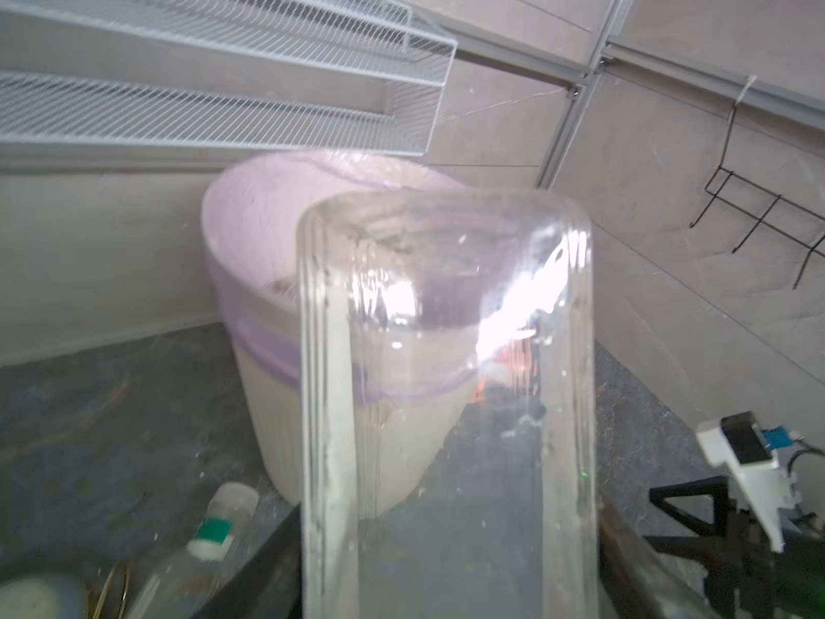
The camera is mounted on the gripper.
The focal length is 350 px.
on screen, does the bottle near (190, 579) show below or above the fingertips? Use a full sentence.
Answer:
The bottle near (190, 579) appears below the fingertips in the picture.
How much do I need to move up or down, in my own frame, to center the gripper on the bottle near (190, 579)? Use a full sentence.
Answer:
The up/down offset of the bottle near (190, 579) from the tool axis, in the gripper frame, is 27.0 centimeters down.
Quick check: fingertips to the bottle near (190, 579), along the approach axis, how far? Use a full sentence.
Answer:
The axial distance from the jaws to the bottle near (190, 579) is 11.4 centimeters.
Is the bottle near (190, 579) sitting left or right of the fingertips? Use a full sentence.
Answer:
Aligning the TCP with the bottle near (190, 579) requires a shift to the left.
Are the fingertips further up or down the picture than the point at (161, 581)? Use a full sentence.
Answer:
The fingertips are further up in the picture.
